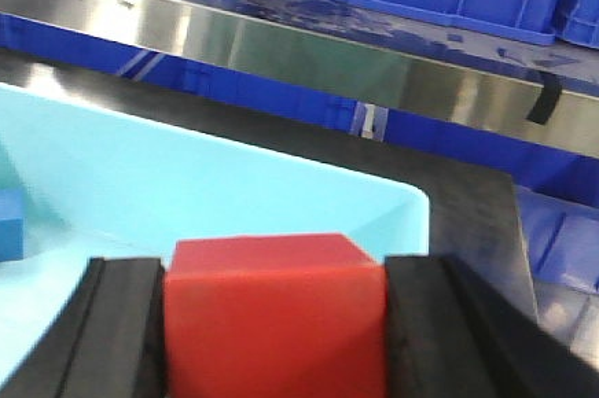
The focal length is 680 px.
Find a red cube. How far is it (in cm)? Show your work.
Location: (276, 317)
Edge pixels: (166, 352), (383, 352)
Apparent size = 383 − 166 = 217 px
True size ≈ 3.3 cm
Depth = focal length × true size / apparent size = 680 × 3.3 / 217 = 10.3 cm
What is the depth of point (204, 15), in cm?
65.1
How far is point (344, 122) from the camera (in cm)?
137.9
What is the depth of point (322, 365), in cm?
10.4
